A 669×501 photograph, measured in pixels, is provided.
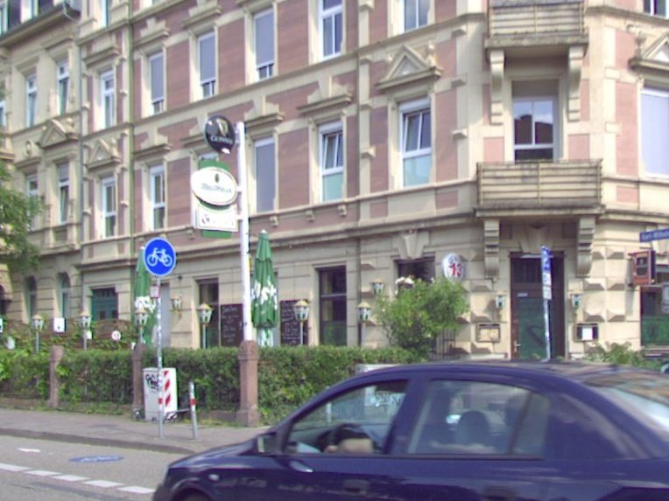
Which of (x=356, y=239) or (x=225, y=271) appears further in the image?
(x=225, y=271)

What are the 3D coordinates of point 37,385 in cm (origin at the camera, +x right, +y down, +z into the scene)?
(-874, 388, 2583)

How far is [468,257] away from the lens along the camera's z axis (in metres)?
19.7

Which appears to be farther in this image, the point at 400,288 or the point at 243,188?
the point at 400,288

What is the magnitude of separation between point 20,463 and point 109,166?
66.2 feet

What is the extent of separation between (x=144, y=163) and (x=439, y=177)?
12.2m

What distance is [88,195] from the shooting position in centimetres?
3116

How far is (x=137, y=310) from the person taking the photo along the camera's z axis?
24.3m

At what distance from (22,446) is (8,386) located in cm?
1008

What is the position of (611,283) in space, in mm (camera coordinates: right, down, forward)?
(6104, 716, 19048)

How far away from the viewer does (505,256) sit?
19.5 meters

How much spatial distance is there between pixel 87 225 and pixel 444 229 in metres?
15.6

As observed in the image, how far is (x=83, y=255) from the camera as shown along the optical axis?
102 ft

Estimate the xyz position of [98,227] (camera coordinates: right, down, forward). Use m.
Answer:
(-8.14, -0.72, 30.75)

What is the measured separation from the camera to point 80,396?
20027 millimetres

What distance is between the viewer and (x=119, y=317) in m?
29.3

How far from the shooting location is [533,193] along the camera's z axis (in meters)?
18.5

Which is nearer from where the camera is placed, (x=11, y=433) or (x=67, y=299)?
(x=11, y=433)

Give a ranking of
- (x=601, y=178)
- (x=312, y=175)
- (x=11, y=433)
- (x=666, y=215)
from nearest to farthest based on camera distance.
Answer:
(x=11, y=433), (x=601, y=178), (x=666, y=215), (x=312, y=175)

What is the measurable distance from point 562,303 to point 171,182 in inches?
541

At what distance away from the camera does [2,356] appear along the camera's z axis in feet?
74.2

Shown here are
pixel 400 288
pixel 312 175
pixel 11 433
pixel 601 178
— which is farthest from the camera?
pixel 312 175

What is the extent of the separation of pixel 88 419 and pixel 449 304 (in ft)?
25.4
